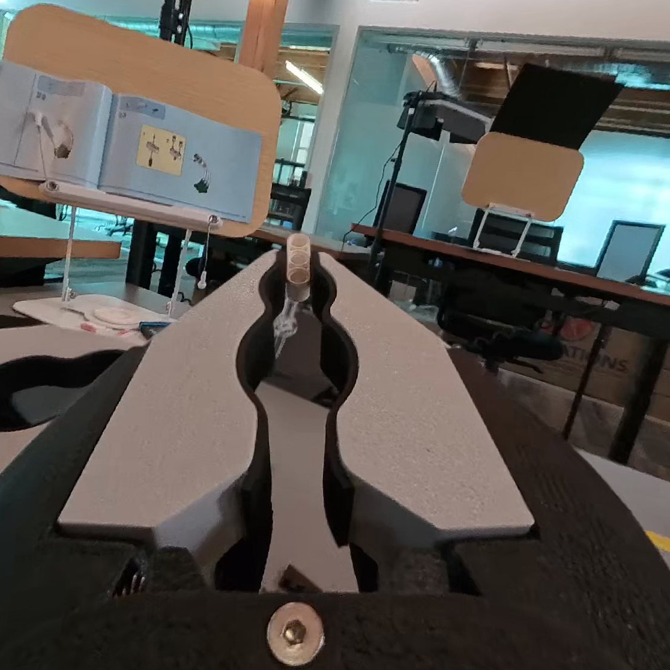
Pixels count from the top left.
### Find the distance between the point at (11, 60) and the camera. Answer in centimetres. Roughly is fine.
Around 51 cm.

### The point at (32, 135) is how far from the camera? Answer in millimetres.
Around 524 mm.

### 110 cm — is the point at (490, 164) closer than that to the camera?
No.

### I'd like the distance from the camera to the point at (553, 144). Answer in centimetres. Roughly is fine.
Around 152 cm.

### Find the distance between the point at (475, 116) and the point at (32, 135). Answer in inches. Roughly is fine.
Around 60 in.

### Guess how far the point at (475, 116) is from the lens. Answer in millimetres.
Around 1680 mm.

